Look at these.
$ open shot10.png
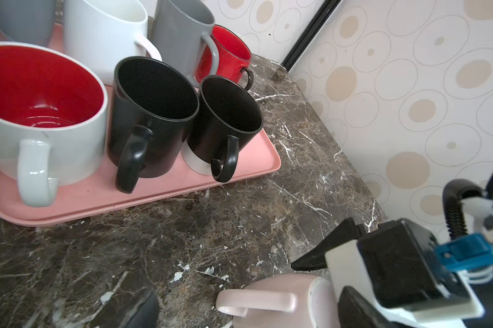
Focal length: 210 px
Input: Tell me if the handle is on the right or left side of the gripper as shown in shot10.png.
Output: left
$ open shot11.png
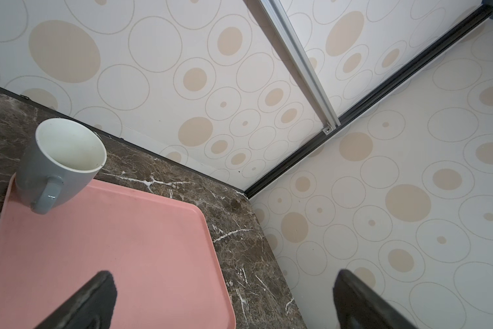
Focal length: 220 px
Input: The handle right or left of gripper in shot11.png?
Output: left
